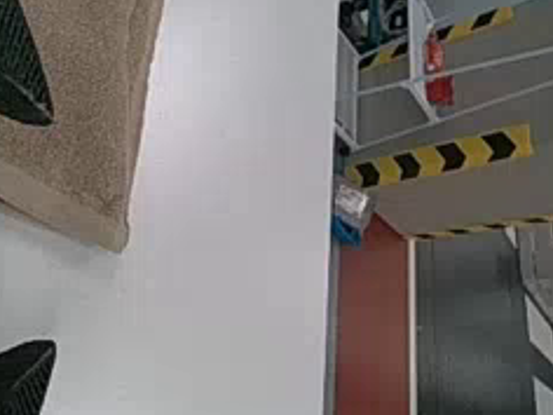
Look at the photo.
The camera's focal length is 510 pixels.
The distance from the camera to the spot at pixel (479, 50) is 231 cm.
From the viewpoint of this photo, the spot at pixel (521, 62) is 217 cm away.
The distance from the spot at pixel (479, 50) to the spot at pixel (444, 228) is 95 cm.
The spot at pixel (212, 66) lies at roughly 39 cm from the camera.
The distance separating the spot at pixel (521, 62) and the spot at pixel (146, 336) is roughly 226 cm.
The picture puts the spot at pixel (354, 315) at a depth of 238 cm.
